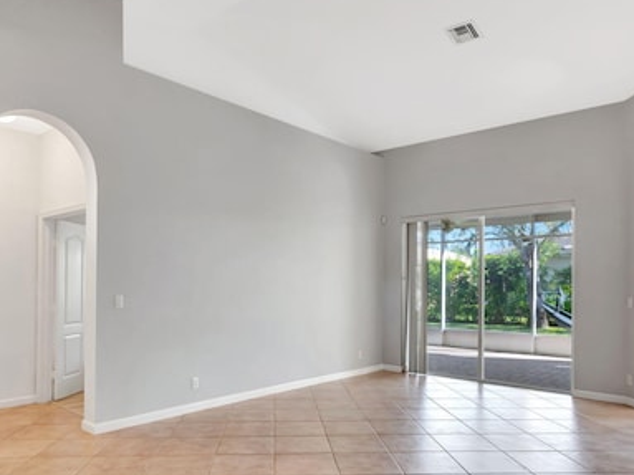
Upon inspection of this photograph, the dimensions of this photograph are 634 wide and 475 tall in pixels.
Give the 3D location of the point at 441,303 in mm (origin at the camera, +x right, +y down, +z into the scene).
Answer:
(1806, 990, 7102)

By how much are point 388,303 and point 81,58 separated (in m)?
5.11

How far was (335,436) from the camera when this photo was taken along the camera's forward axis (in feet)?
13.4

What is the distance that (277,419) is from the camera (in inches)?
180

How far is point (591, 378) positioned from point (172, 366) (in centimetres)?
466

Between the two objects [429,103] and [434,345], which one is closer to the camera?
[429,103]

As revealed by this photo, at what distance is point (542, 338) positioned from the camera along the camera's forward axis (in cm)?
743

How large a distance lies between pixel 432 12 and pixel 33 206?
4.63m

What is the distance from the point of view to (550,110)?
593cm

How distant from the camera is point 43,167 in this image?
5565 mm

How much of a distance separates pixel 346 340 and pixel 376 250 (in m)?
1.49

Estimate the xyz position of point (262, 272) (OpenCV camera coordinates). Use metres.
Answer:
(-0.65, 0.43, 5.68)

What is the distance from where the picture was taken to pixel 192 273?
4914 millimetres

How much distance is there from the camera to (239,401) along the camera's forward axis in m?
5.23

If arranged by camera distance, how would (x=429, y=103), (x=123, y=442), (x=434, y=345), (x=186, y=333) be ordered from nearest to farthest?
(x=123, y=442)
(x=186, y=333)
(x=429, y=103)
(x=434, y=345)

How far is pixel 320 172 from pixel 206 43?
249cm

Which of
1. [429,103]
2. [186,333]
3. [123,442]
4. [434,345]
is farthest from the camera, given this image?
[434,345]

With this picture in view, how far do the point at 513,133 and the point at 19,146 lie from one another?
5913 mm

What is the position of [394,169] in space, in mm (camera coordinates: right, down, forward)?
(1169, -999, 7518)

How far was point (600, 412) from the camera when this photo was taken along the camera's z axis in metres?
4.91

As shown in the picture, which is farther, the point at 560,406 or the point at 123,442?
the point at 560,406

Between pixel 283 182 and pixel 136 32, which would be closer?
pixel 136 32

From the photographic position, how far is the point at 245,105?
18.4ft
